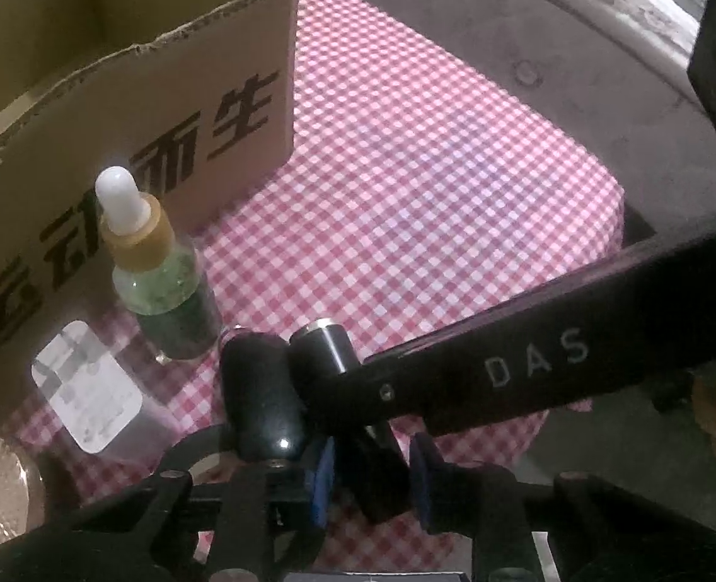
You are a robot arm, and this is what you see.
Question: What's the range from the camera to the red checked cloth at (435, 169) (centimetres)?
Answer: About 24.2cm

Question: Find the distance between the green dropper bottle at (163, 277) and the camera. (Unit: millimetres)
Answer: About 138mm

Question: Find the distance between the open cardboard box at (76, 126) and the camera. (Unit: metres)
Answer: About 0.106m

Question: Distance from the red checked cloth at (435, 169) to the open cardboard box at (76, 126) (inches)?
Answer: About 7.1in

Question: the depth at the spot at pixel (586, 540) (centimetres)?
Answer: About 6.5cm

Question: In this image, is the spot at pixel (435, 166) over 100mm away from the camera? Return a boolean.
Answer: True

